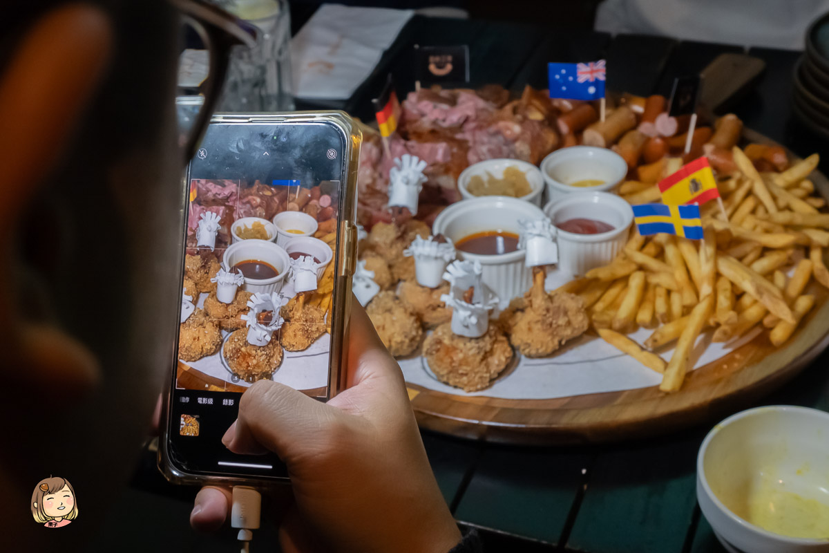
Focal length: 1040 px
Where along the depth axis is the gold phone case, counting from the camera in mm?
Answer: approximately 443 mm
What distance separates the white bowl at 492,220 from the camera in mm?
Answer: approximately 722 mm
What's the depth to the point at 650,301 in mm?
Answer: approximately 644 mm
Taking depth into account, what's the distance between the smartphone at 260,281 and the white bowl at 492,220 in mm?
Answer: approximately 308 mm
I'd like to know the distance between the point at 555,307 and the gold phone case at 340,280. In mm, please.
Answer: approximately 214 mm
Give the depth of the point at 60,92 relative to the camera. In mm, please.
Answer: approximately 244 mm
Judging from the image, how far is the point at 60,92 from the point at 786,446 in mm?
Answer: approximately 425 mm
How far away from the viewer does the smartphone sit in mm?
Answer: approximately 441 mm
